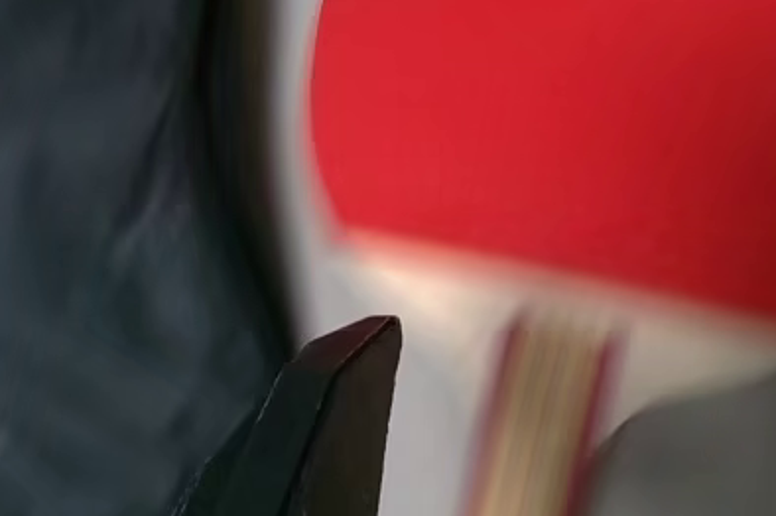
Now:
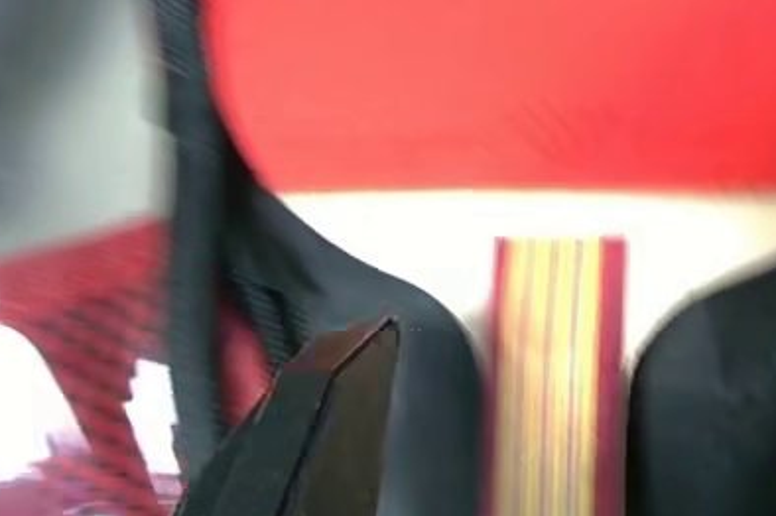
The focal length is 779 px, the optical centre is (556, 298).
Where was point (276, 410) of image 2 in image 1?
on the gripper
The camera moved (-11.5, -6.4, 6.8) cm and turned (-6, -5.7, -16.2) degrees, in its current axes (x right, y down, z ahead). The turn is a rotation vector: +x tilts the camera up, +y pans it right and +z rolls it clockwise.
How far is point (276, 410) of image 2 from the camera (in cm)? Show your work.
In image 1: it moves with the camera, so can't triangulate
Estimated depth ≈ 9.3 cm
